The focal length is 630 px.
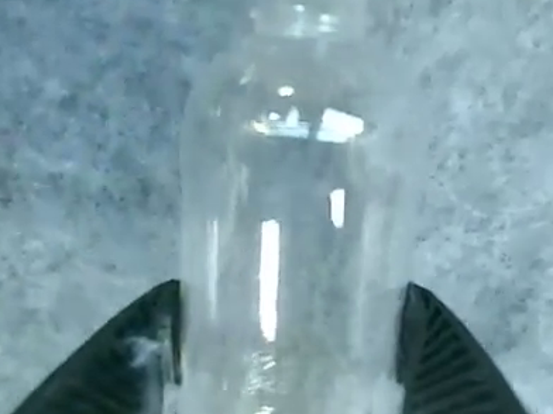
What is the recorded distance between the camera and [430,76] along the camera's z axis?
124 millimetres

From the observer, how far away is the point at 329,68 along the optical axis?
0.389ft

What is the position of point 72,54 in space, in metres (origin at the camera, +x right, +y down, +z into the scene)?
(-0.039, -0.029, 0.122)

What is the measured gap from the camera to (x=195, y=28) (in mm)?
120

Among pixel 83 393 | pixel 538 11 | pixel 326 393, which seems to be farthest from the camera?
pixel 326 393

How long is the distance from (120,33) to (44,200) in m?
0.039

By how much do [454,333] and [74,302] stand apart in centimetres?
8.4

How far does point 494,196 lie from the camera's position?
0.438 ft

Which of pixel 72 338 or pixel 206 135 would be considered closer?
pixel 206 135

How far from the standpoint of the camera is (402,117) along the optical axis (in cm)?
12.5

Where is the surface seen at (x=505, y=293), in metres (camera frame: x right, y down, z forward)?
(0.051, 0.019, 0.143)

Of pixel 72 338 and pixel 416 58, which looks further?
pixel 72 338

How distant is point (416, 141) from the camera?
0.128 metres

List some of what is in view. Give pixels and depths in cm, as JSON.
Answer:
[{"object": "bottle", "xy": [285, 173], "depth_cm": 12.4}]

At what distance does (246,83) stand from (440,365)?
61mm

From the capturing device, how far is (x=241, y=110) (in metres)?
0.121

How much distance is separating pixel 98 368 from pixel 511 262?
9.0cm

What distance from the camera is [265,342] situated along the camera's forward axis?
138mm
